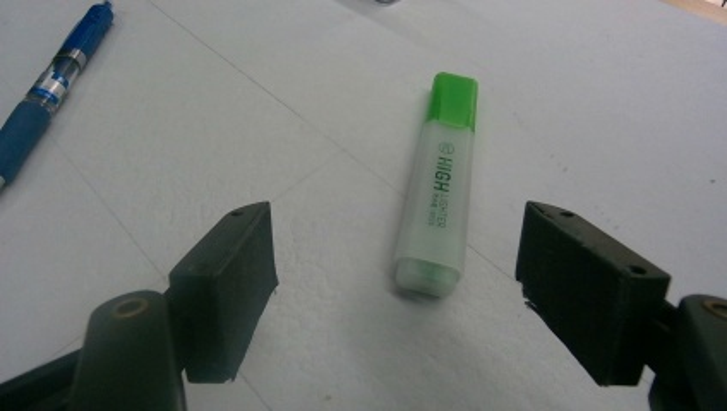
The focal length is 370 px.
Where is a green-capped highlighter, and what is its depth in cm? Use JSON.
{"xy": [441, 197], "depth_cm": 14.8}
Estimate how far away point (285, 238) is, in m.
0.148
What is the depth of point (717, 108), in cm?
22.1
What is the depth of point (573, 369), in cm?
13.0
